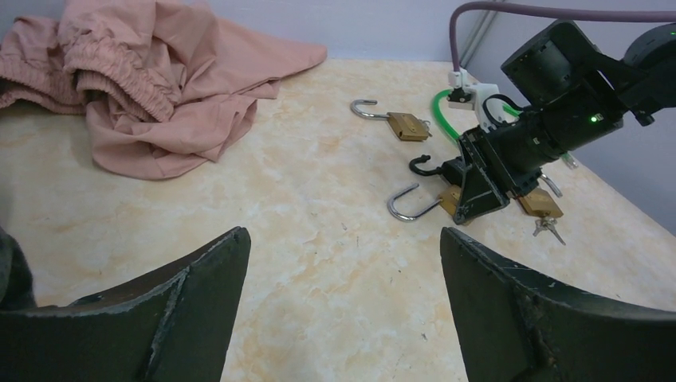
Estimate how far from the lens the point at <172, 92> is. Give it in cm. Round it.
41 cm

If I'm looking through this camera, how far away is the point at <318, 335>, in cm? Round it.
31 cm

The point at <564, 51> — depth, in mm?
307 mm

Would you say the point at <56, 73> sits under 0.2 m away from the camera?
no

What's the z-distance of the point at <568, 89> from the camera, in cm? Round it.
32 cm

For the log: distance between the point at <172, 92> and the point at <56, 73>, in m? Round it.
0.12 m

